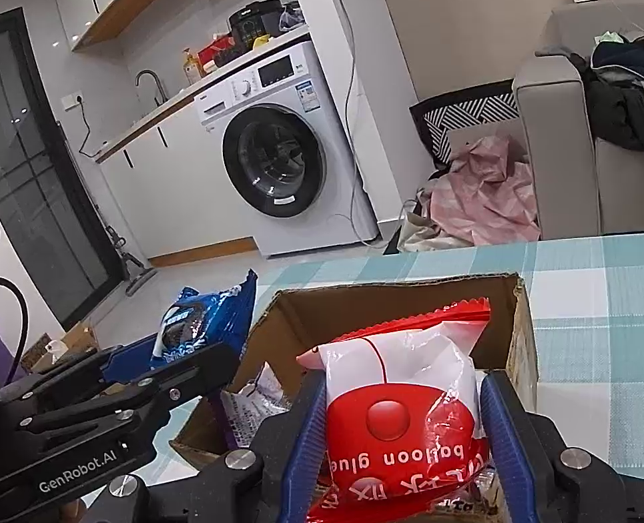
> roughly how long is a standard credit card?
A standard credit card is about 8.6 cm long.
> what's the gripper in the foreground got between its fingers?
It's holding a red and white plastic packet.
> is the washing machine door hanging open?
No, the washing machine door is closed.
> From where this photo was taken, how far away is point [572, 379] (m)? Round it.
Approximately 0.28 m.
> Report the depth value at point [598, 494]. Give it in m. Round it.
Approximately 0.05 m.
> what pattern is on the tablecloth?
Blue and white checks
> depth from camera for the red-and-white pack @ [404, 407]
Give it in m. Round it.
Approximately 0.10 m.
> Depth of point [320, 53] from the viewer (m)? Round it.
Approximately 1.52 m.
